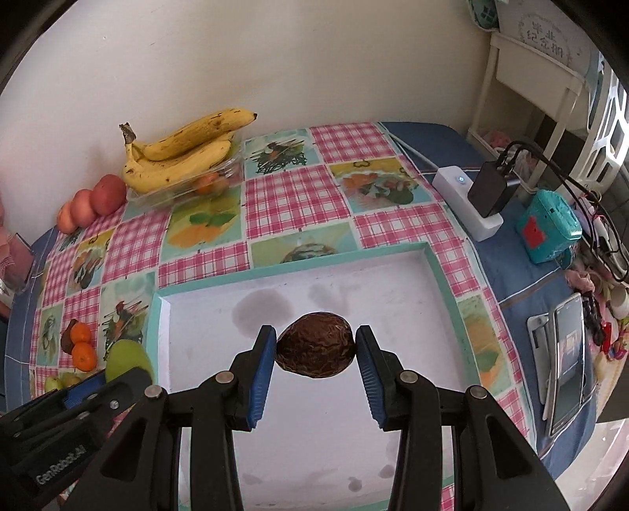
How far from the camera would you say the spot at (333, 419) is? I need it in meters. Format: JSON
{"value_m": 0.175}
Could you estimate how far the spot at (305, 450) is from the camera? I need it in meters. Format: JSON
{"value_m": 0.162}
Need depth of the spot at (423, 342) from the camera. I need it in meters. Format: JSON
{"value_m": 0.202}
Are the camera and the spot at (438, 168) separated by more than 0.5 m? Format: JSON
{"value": false}
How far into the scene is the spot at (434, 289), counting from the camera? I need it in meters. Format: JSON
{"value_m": 0.220}
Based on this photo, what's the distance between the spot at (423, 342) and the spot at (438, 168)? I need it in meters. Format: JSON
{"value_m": 0.260}
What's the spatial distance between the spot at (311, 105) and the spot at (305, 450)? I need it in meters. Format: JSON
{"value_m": 0.486}
